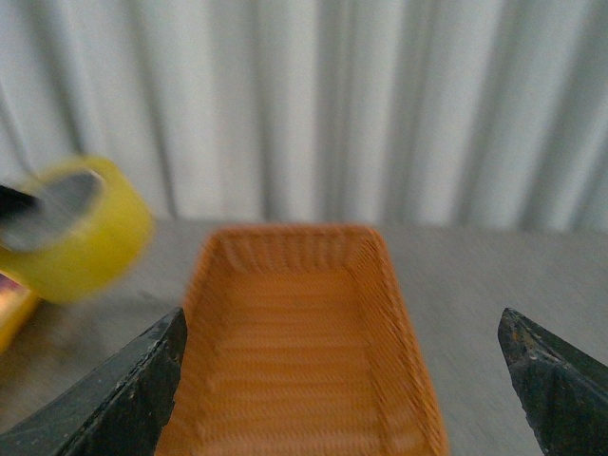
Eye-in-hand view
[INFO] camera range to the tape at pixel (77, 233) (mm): 254
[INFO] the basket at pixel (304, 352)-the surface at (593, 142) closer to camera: basket at pixel (304, 352)
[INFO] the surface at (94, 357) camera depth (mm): 396
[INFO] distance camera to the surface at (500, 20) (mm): 546
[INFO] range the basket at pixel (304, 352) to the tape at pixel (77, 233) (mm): 243
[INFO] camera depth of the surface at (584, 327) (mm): 461
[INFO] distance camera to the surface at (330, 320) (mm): 429
